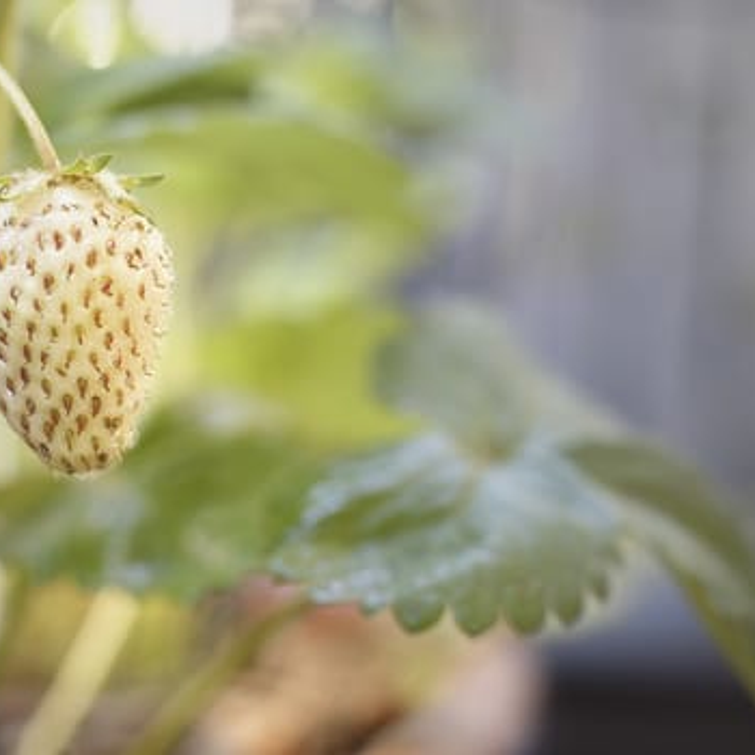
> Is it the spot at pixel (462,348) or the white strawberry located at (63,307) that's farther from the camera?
spot at pixel (462,348)
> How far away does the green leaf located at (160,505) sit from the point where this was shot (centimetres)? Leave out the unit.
32.2
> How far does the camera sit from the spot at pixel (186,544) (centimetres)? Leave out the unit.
30.7
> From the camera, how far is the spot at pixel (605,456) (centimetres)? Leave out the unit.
30.8
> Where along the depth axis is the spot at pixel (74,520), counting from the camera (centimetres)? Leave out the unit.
32.5
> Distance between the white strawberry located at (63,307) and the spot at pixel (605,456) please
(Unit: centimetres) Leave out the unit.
11.9
